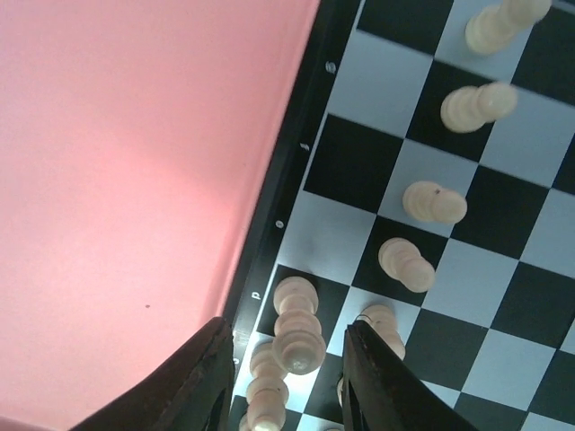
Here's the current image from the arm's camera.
Depth comparison between the point at (119, 292) and the point at (212, 326): which is farther? -> point at (119, 292)
Guess how far the point at (104, 71) is from the lens. Use metres. -> 0.146
How far off is the point at (272, 70) from whoever took this picture? Use metres. -> 0.145
Camera distance of the point at (358, 313)? Use metres. -> 0.148
Along the viewing direction, how far away is the point at (353, 210)? Use metres. -> 0.141
What's the camera's distance to the point at (307, 199)? Use metres. -> 0.141
